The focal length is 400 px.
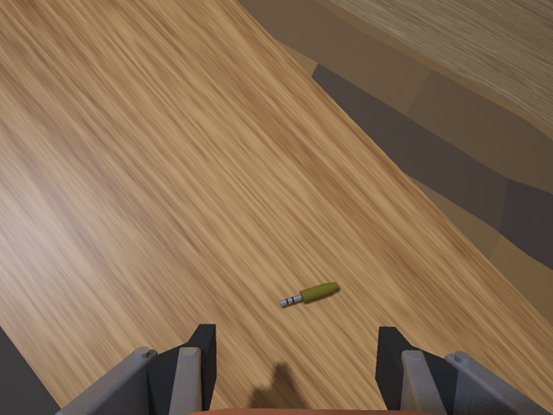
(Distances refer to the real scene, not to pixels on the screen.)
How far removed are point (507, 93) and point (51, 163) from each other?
1.287m

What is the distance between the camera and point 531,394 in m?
0.245

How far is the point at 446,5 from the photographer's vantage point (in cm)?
125.9

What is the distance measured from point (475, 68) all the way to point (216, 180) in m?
1.202

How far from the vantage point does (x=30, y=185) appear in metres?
0.236

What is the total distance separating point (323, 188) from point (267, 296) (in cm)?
7.9

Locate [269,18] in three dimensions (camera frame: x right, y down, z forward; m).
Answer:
(-0.005, -0.140, 0.300)

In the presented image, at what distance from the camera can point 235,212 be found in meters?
0.250

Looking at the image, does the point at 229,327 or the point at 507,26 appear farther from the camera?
the point at 507,26

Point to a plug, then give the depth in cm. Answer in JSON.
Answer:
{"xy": [311, 293], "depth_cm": 23.6}

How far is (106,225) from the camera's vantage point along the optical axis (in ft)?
0.774

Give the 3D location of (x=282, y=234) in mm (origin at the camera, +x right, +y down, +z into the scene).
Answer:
(4, 17, 251)

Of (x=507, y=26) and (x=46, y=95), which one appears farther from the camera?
(x=507, y=26)

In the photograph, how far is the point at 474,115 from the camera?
30.2cm

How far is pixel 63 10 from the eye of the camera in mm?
274

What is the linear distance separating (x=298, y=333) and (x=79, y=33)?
0.242 meters

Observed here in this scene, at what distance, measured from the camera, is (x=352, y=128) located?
0.281 metres

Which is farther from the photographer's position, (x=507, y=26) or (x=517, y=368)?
(x=507, y=26)
